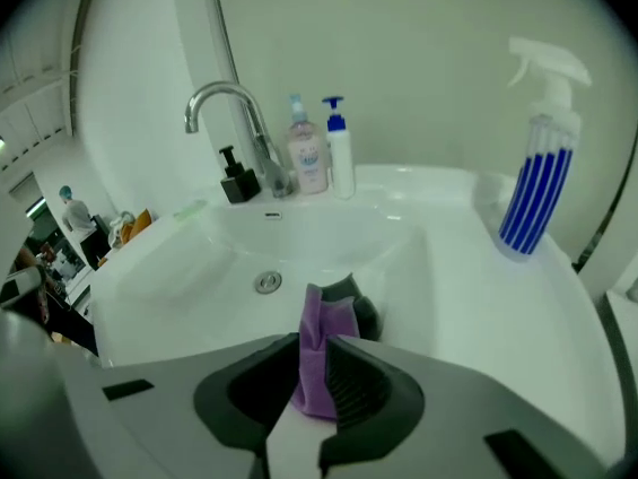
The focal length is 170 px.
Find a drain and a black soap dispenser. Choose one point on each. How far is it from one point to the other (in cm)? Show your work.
Drain: pixel (267, 281), depth ~ 38.8 cm
Black soap dispenser: pixel (239, 185), depth ~ 37.9 cm
Difference in the image plane ~ 24.0 cm
Depth difference = 38.8 - 37.9 = 0.9 cm
Total distance = sqrt(difference in the image plane**2 + depth difference**2) = sqrt(24.0**2 + 0.9**2) = 24.0 cm
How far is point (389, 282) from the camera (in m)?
0.29
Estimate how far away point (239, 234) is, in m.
0.45
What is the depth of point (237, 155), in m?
0.54
